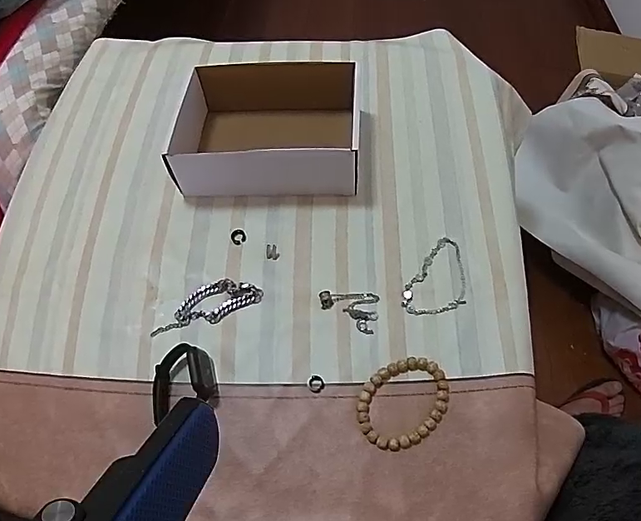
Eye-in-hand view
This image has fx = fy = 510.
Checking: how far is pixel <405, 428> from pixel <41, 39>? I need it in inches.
28.6 inches
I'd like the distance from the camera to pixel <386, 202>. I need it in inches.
19.6 inches
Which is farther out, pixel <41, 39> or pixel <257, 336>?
Pixel <41, 39>
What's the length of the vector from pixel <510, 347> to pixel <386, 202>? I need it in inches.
7.2 inches
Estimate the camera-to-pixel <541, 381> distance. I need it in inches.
32.4 inches
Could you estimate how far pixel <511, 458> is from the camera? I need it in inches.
14.8 inches
